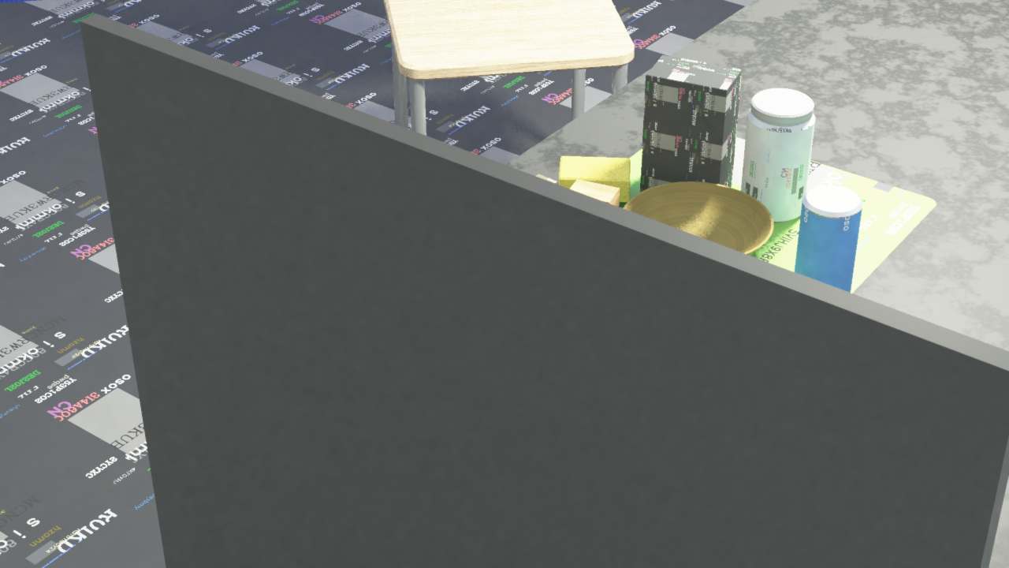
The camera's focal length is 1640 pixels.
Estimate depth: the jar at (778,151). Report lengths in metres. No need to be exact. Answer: 1.9 m
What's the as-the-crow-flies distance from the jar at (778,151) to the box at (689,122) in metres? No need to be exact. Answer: 0.1 m
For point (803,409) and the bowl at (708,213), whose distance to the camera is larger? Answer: the bowl at (708,213)
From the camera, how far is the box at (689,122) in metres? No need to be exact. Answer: 2.0 m
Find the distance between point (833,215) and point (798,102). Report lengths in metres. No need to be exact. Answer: 0.2 m
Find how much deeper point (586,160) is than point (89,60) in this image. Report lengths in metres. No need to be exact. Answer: 0.6 m
